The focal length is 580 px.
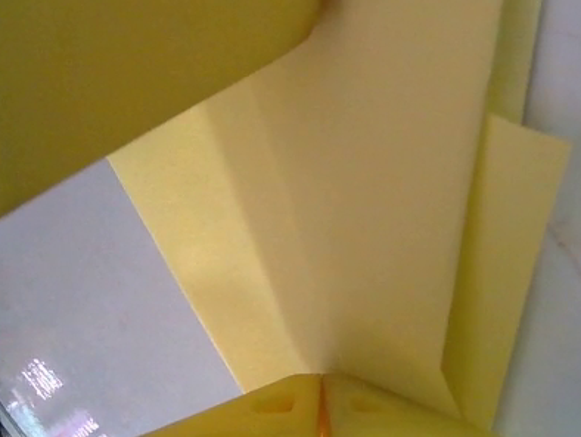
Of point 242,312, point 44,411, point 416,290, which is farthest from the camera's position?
point 44,411

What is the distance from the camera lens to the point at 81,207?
5.47 inches

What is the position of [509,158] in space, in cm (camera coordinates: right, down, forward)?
(2.2, -0.6, 5.8)

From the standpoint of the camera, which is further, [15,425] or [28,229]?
[15,425]

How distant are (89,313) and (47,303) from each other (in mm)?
32

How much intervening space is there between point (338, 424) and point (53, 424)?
216 mm

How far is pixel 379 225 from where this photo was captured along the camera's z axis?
0.242 ft

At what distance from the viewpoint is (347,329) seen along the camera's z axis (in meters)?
0.086

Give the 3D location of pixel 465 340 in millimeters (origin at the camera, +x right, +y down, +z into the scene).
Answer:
(22, 15, 71)

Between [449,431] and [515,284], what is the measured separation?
0.072 ft

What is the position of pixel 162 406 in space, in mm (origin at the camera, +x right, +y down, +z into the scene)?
(-33, 49, 154)

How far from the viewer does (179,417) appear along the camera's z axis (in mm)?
149

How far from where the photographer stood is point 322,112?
0.239 feet

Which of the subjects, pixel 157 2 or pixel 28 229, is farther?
pixel 28 229

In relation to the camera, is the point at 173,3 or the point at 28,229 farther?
the point at 28,229

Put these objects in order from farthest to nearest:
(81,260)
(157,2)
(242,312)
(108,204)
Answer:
(81,260) → (108,204) → (242,312) → (157,2)

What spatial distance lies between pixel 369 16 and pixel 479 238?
2.7 cm

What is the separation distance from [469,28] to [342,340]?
0.050 m

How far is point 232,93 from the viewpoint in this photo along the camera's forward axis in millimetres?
83

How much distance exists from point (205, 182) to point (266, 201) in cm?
1.4

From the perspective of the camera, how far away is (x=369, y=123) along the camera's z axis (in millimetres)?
68

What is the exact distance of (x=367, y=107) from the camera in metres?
0.068

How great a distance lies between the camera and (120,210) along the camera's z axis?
126mm
